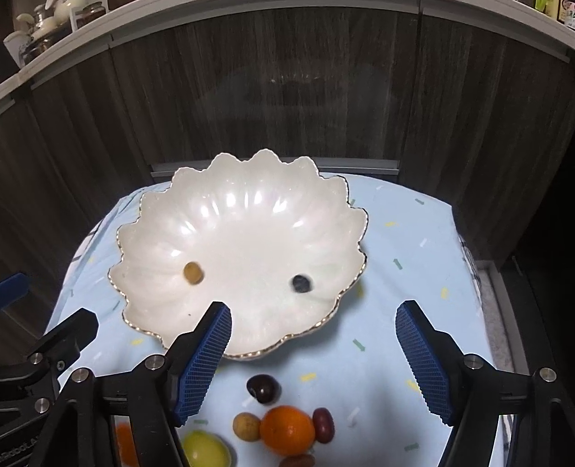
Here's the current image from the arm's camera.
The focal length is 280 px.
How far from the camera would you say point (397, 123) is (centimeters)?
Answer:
Around 48.4 centimeters
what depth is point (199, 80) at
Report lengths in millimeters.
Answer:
Around 464 millimeters
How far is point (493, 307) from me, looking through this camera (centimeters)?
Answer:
Around 72.1 centimeters
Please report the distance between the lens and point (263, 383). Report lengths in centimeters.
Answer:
Around 22.3 centimeters
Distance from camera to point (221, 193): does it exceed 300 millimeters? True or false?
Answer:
True
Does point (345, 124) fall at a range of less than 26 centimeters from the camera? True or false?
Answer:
False
